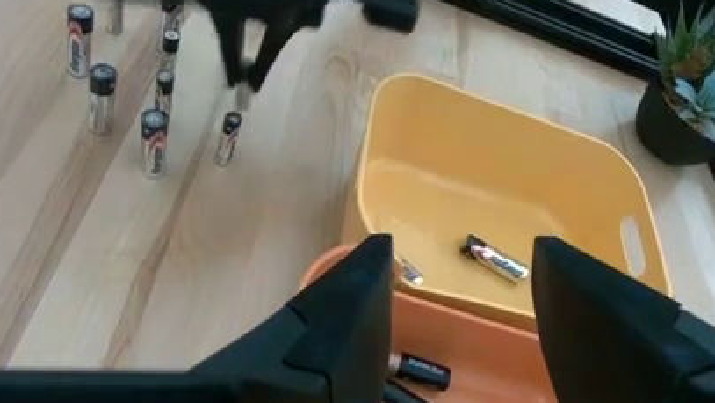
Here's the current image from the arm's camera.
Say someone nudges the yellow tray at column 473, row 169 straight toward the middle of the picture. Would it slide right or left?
left
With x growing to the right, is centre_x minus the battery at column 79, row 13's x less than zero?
no
